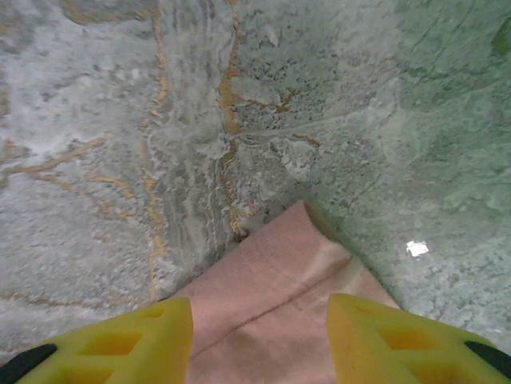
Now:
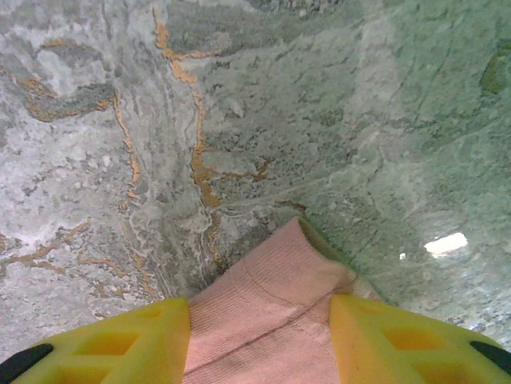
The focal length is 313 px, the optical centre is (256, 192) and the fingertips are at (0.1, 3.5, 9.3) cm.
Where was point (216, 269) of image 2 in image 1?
[224, 199]
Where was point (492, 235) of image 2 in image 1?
[479, 190]
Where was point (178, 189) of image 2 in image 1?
[202, 111]
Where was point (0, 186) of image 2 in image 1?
[19, 87]
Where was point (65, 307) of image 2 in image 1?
[63, 226]
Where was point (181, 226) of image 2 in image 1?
[198, 151]
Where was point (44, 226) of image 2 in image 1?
[57, 137]
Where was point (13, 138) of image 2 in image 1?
[41, 37]
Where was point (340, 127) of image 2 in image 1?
[364, 69]
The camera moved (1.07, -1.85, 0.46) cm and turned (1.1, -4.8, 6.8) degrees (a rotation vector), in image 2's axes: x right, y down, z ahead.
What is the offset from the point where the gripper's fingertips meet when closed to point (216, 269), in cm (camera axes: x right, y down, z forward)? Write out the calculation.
Same point in image 1: (224, 199)
Lens distortion: small
With the camera's turn undone = (224, 199) rotated by (-1.1, 4.8, -6.8) degrees = (252, 207)
Shift in y = 207 - 269 = -62 px
Pixels from centre = 207 - 192 = 15 px
Depth = (focal length * move down - pixels from centre * move ahead) / shift = (313 * (-1.85) - 15 * 0.46) / (-62) = (-579.05 - 6.9) / (-62) = -585.95 / (-62) = 9.5 cm
Right of the camera = (x - centre x) * depth / focal length = (216 - 256) * 9.5 / 313 = -1.2 cm
Down from the camera = (y - centre y) * depth / focal length = (269 - 192) * 9.5 / 313 = 2.3 cm
From the fingertips = (right, down, depth) - fingertips = (-1.2, 2.3, 9.5) - (0.1, 3.5, 9.3) = (-1.3, -1.2, 0.2) cm
Is that point where the fingertips would close? maybe
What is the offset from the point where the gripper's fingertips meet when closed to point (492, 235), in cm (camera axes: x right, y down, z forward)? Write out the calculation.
Same point in image 1: (479, 190)
Lens distortion: small
With the camera's turn undone = (479, 190) rotated by (-1.1, 4.8, -6.8) degrees = (519, 166)
Shift in y = 166 - 235 = -69 px
Pixels from centre = 166 - 192 = -26 px
Depth = (focal length * move down - pixels from centre * move ahead) / shift = (313 * (-1.85) - (-26) * 0.46) / (-69) = (-579.05 - (-11.96)) / (-69) = -567.09 / (-69) = 8.2 cm
Right of the camera = (x - centre x) * depth / focal length = (492 - 256) * 8.2 / 313 = 6.2 cm
Down from the camera = (y - centre y) * depth / focal length = (235 - 192) * 8.2 / 313 = 1.1 cm
From the fingertips = (right, down, depth) - fingertips = (6.2, 1.1, 8.2) - (0.1, 3.5, 9.3) = (6.1, -2.4, -1.1) cm
Is that point where the fingertips would close? no
